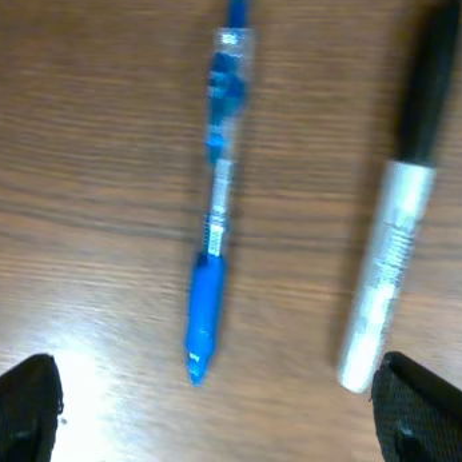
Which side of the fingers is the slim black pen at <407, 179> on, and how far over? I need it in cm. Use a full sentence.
The arm's lateral step to align the jaws with the slim black pen at <407, 179> is 5.8 cm to the right.
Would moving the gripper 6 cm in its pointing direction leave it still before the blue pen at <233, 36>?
yes
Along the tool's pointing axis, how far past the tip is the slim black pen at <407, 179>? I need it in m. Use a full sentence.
The axial distance from the jaws to the slim black pen at <407, 179> is 0.057 m.
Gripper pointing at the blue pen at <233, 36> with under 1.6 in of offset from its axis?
no
